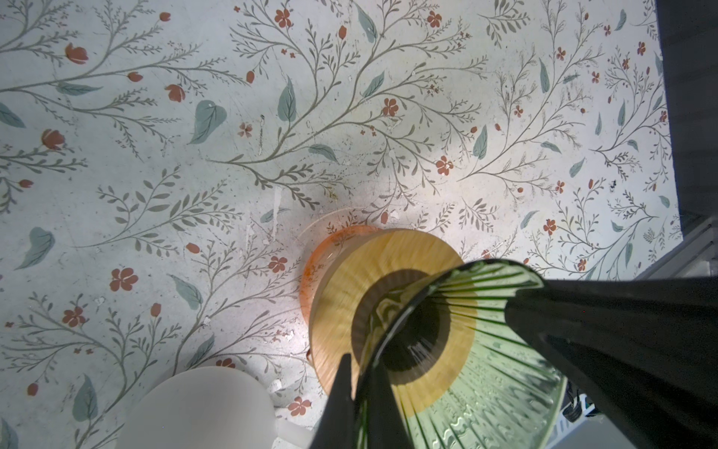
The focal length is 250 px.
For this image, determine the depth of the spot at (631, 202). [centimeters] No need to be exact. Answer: Maybe 35 centimeters.
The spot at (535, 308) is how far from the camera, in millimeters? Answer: That's 98 millimeters.
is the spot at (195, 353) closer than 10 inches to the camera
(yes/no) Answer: yes
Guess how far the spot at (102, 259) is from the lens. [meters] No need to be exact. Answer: It's roughly 0.17 meters from the lens.
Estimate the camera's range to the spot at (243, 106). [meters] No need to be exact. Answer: The camera is 0.19 meters from the spot at (243, 106).
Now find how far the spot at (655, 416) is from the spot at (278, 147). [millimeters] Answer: Somewhere around 235 millimeters.
